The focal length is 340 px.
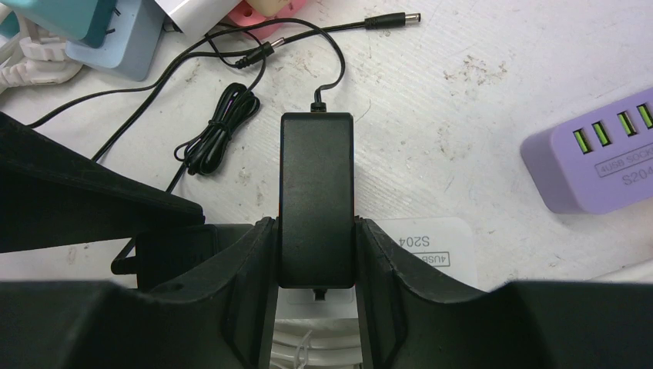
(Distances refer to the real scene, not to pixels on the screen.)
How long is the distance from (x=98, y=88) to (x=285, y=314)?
8.10 inches

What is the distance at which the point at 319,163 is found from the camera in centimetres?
13.3

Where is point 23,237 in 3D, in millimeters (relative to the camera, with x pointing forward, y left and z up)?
(116, 106, -19)

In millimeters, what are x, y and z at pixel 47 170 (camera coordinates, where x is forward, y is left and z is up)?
(96, 81, 4)

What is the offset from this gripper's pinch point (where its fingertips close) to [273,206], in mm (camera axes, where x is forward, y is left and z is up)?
(61, 29, 4)

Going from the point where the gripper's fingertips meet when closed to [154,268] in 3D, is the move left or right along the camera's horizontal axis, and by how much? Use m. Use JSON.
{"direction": "left", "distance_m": 0.063}

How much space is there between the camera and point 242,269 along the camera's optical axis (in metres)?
0.086

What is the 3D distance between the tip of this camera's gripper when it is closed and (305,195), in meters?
0.023

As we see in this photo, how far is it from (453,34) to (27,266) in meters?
0.323

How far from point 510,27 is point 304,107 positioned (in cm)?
14.0

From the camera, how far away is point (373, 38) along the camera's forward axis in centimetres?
22.0

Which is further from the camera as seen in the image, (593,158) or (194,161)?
(194,161)

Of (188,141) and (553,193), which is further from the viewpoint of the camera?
(188,141)

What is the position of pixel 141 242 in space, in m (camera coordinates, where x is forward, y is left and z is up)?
(0.131, 0.072, -0.023)

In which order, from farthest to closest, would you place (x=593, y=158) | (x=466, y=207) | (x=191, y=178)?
(x=191, y=178) > (x=466, y=207) > (x=593, y=158)

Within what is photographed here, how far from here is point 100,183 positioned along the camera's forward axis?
0.109m

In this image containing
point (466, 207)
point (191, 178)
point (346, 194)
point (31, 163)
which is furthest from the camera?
point (191, 178)

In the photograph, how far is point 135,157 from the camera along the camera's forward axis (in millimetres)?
227

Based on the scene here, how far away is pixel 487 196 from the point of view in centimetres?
19.6

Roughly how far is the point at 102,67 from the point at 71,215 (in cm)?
14.2

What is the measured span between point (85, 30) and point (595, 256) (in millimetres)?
322

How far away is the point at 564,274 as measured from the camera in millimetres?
185

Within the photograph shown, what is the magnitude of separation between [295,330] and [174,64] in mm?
193

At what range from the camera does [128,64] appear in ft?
0.704

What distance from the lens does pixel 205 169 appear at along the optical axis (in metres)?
0.206

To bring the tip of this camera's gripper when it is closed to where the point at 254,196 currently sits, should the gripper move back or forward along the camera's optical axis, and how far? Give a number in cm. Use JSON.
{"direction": "forward", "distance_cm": 6.3}
